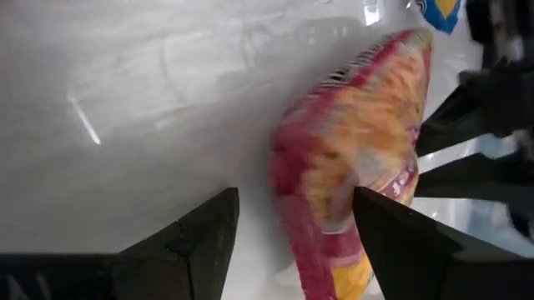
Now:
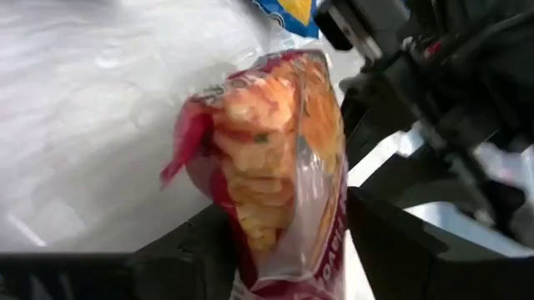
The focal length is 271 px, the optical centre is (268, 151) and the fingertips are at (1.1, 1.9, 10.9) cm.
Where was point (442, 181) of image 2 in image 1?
[515, 186]
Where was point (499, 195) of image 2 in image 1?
out of view
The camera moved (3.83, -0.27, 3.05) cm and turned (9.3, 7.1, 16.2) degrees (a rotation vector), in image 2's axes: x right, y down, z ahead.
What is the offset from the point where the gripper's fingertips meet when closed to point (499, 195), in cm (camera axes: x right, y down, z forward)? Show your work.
Match in image 1: out of view, so can't triangulate
Estimated depth ≈ 14.8 cm
Right of the camera ≈ 12.8 cm
Down from the camera ≈ 2.4 cm
Offset = (right, down, depth) - fingertips = (12.8, 2.4, 14.8) - (1.1, 1.9, 10.9) = (11.7, 0.5, 3.9) cm
Would closing now pinch that exact spot? no
